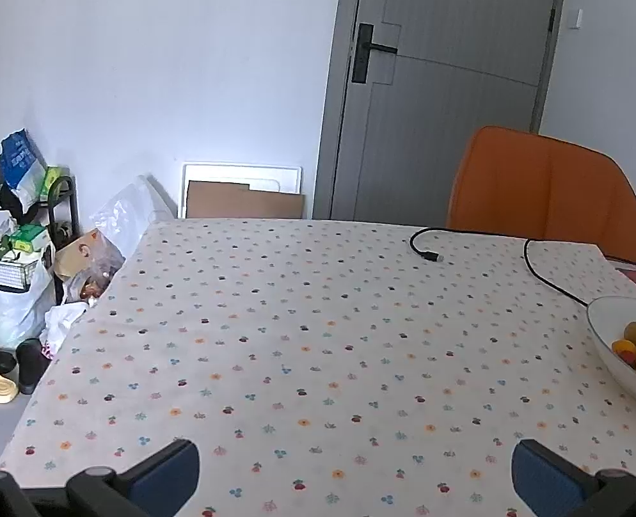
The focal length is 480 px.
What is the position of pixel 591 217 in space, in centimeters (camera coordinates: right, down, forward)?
(56.9, -10.5, 88.8)

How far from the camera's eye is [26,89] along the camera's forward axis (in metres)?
1.613

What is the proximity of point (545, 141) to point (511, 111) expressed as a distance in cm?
99.3

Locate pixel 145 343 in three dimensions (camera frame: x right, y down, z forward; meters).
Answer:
(-0.145, 0.067, 0.378)

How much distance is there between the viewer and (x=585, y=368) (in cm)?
39.7

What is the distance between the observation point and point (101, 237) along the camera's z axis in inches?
66.17

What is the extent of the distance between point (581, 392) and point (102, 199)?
6.169 feet

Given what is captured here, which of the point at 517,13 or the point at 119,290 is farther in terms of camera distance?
the point at 517,13

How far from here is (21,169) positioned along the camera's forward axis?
1.541 metres

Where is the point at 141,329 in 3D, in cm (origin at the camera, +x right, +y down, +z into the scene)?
(-15.6, 5.8, 39.8)

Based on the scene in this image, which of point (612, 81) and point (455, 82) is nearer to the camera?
point (612, 81)

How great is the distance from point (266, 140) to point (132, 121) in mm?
538

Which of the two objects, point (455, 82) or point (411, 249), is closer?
point (411, 249)

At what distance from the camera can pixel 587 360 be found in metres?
0.410

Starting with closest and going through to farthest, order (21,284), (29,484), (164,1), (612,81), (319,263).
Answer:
(29,484) → (319,263) → (612,81) → (21,284) → (164,1)

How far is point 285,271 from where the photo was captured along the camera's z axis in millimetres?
527

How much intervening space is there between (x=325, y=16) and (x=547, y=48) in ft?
2.940

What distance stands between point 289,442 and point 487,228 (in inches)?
26.26

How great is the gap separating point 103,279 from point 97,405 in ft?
4.904

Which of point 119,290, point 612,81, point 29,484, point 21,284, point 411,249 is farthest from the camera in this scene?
point 21,284

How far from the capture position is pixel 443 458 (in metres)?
0.286

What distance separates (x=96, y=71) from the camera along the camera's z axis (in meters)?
1.631

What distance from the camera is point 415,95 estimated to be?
1748 mm
